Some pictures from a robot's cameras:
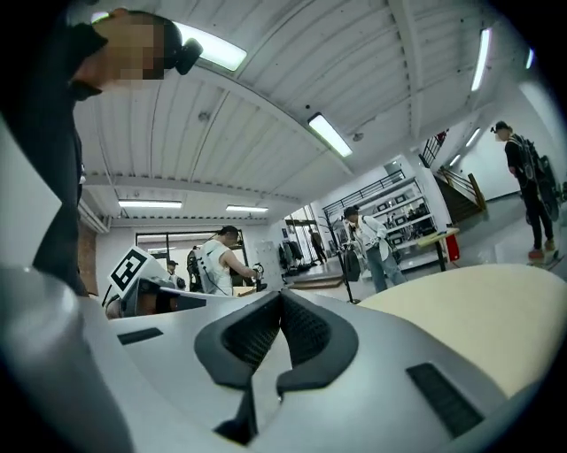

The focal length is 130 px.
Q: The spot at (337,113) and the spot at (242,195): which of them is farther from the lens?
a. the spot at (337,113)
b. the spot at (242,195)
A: b
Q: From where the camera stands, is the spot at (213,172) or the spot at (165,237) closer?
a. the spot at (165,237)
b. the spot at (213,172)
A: b
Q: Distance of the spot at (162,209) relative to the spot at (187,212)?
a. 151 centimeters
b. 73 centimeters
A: b
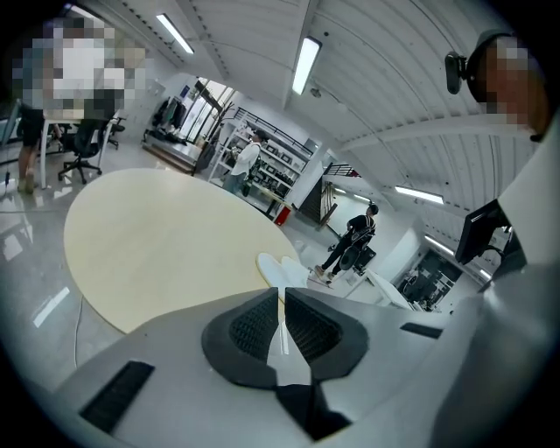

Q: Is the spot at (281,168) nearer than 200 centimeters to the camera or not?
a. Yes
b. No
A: b
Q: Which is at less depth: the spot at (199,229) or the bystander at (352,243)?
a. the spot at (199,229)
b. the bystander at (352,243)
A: a
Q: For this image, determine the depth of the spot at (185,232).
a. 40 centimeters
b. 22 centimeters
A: a
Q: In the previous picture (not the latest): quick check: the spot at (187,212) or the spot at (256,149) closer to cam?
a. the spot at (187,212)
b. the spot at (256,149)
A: b
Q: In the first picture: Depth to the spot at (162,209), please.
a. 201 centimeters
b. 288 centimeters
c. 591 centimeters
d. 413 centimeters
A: b
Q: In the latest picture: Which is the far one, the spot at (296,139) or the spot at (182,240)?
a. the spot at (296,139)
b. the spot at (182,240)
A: a
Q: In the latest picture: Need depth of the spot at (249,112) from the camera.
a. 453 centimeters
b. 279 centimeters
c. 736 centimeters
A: c
